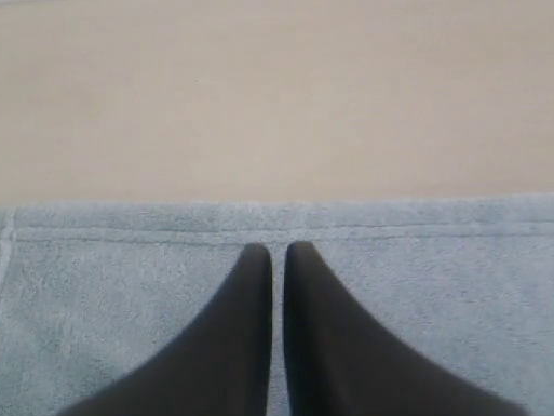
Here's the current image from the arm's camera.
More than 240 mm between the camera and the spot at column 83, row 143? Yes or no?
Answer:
yes
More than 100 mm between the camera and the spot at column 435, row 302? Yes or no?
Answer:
yes
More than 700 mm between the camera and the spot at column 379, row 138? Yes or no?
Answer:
no
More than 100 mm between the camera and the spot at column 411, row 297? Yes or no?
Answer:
yes
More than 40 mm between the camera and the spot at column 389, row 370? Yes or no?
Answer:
yes
